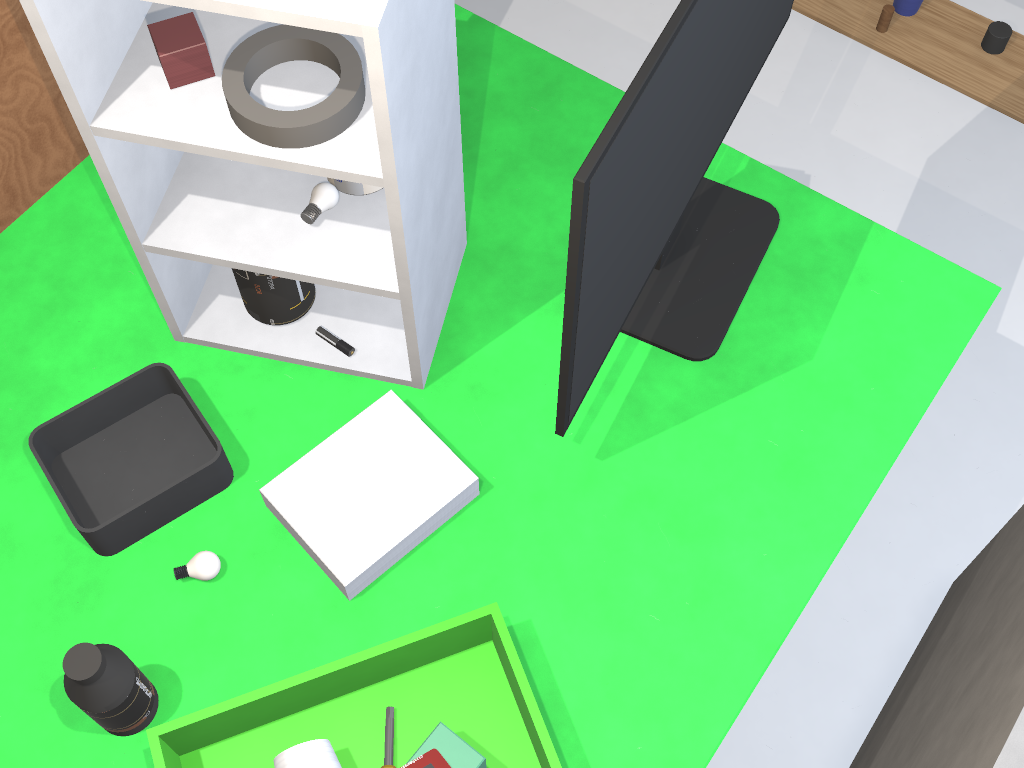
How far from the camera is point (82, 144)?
1347mm

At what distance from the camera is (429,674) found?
1075mm

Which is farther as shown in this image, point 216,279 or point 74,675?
point 216,279

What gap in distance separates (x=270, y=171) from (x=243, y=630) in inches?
16.59

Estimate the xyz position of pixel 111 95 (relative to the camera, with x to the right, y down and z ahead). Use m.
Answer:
(-0.320, -0.230, 0.977)

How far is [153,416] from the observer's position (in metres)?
1.200

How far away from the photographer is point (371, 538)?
43.30 inches

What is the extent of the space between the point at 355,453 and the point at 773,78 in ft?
4.797

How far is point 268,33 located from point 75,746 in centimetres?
62.0

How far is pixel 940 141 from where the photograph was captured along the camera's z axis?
2219 millimetres

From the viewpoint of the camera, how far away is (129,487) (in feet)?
3.815

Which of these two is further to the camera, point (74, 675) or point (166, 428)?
point (166, 428)

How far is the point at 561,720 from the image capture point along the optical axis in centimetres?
105.8

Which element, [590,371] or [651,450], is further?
[651,450]

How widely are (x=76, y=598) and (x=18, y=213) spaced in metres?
0.453

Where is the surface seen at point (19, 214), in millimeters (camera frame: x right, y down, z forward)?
(-532, -183, 1322)

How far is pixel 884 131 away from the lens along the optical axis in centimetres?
223.1

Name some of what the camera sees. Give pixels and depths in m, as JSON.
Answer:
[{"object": "cube", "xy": [181, 50], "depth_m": 0.951}]
